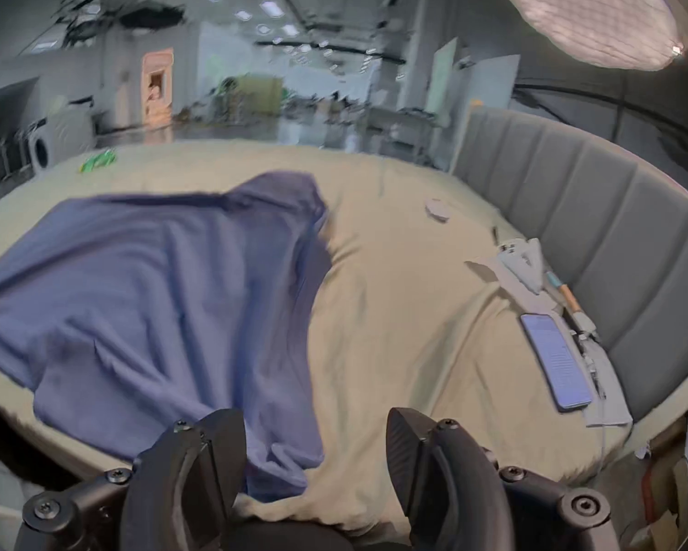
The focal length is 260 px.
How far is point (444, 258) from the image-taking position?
42.1 centimetres

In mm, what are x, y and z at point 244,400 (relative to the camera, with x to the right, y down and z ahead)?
(-74, 93, 170)

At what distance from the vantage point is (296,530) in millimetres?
112

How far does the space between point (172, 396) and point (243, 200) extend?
1.111 ft

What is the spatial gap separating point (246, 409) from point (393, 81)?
24.400 ft

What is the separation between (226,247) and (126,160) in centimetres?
79.4

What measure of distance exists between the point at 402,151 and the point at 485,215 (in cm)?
443.6

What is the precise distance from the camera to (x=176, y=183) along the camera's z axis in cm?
48.9

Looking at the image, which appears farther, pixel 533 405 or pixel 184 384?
pixel 533 405

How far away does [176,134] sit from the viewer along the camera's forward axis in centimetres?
378.9

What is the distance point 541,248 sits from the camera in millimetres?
547

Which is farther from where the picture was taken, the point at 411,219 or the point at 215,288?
the point at 411,219

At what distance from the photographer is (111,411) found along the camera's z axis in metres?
0.126

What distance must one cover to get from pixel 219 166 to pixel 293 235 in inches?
17.15

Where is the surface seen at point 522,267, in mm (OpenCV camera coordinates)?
(351, -22, 437)

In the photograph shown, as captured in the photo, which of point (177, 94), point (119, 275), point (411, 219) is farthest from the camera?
point (177, 94)

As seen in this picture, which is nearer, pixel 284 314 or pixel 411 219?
pixel 284 314

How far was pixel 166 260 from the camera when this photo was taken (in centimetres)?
28.1

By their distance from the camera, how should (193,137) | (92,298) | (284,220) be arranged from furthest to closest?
(193,137) → (284,220) → (92,298)

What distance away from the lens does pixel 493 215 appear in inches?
27.25

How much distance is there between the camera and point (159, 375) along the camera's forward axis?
0.164 m

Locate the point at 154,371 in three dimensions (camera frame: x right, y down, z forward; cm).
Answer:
(-15.5, 7.6, 16.5)

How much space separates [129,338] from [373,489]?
24.7 centimetres
